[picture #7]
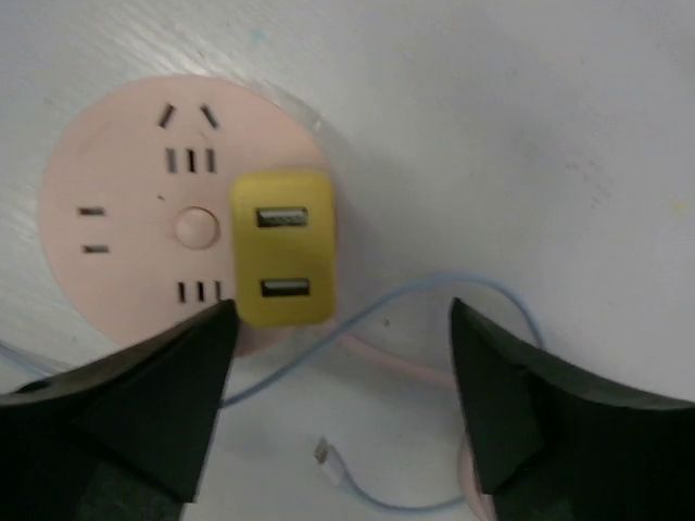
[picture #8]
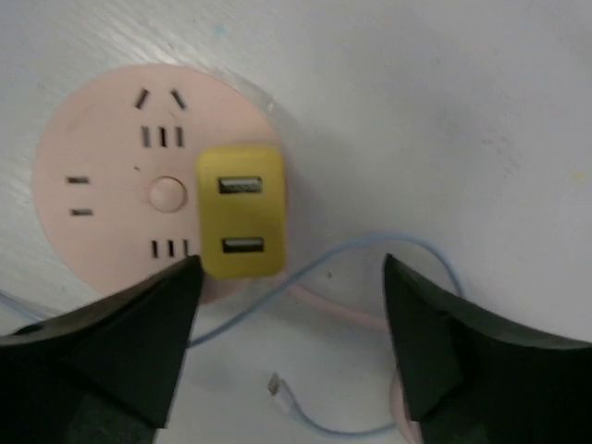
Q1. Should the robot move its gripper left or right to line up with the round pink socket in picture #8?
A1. left

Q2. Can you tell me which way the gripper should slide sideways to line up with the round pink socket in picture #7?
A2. left

